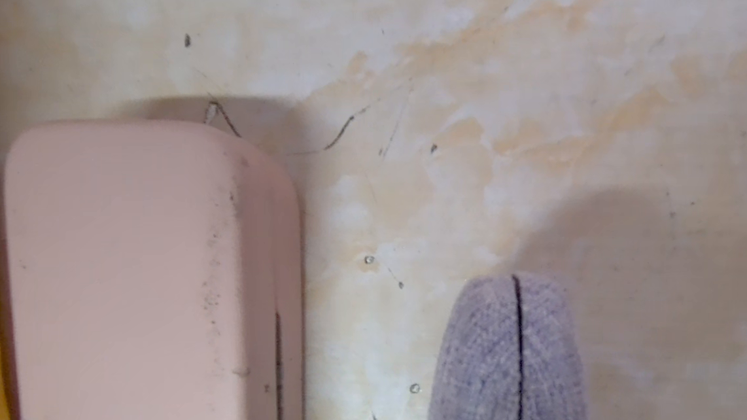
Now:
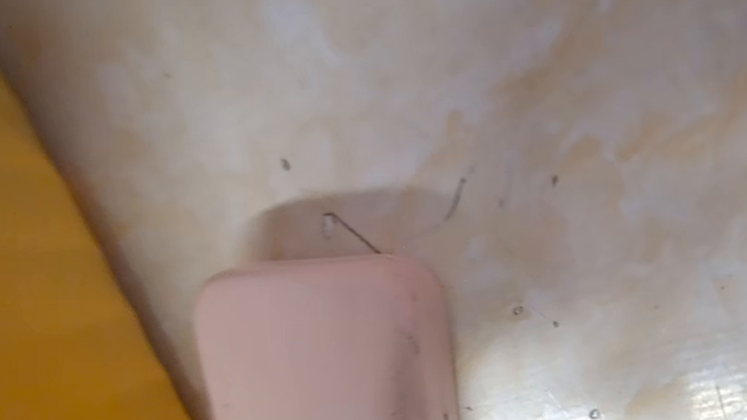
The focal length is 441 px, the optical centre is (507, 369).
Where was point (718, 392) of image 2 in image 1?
hidden
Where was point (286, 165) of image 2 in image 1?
[188, 41]
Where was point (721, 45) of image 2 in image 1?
[598, 85]
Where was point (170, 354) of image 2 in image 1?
out of view
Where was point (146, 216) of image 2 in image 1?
[26, 37]
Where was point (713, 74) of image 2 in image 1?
[587, 106]
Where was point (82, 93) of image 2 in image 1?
out of view
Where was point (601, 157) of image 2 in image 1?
[478, 143]
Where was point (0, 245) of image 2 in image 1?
out of view
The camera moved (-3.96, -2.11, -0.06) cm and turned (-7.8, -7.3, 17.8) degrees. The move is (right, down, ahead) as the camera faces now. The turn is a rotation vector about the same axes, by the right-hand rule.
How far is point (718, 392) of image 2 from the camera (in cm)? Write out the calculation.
Match in image 1: hidden, so can't triangulate
Estimated depth ≈ 13.3 cm
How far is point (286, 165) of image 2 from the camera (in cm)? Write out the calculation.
Match in image 1: (188, 41)
Lens distortion: small, but non-square pixels can throw off triangulation
Estimated depth ≈ 13.7 cm
